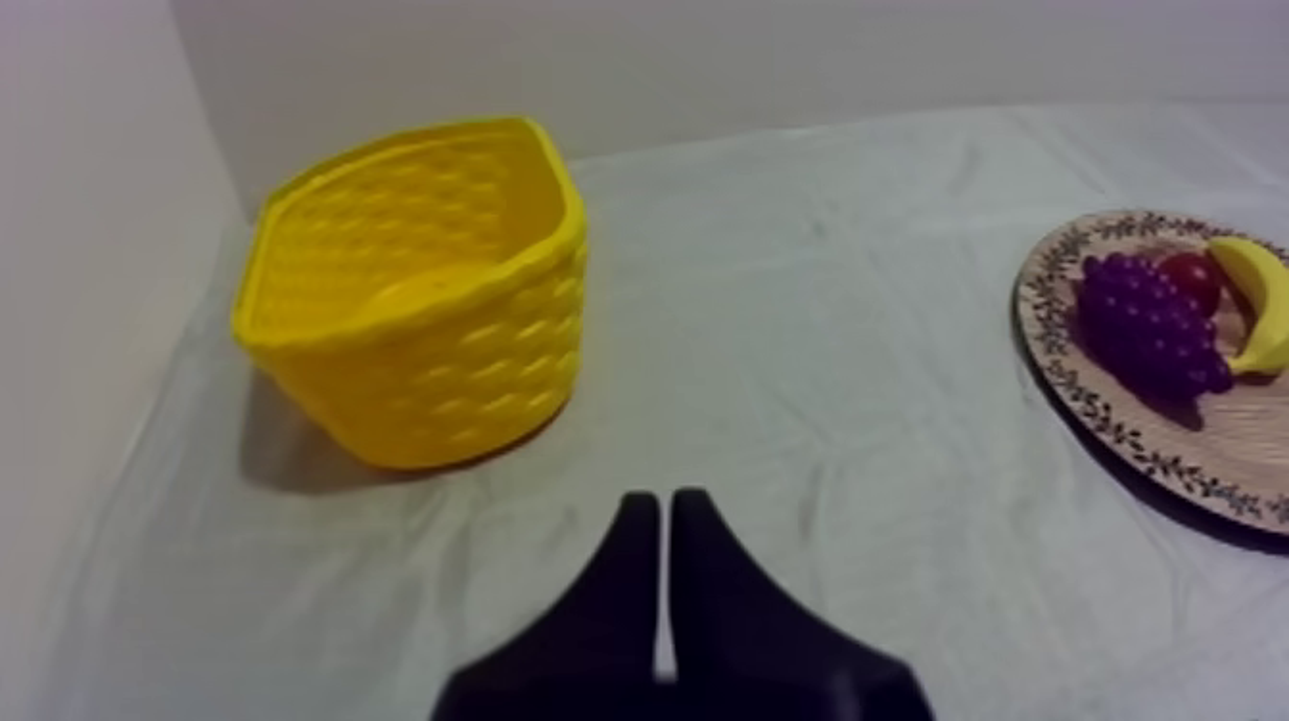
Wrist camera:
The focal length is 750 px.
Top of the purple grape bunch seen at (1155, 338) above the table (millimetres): 52
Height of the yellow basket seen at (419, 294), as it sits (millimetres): 117
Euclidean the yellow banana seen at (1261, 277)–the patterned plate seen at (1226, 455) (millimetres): 165
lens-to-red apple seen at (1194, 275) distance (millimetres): 375
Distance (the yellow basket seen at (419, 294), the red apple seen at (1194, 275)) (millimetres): 540
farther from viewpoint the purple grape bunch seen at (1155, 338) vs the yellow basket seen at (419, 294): yellow basket
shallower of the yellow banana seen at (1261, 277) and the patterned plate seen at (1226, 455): patterned plate
